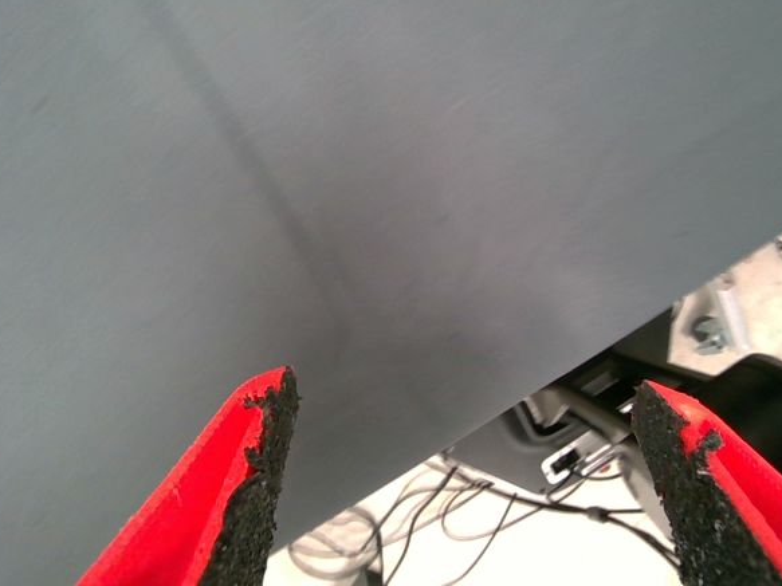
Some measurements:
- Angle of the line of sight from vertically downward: 20°
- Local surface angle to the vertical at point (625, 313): 90°
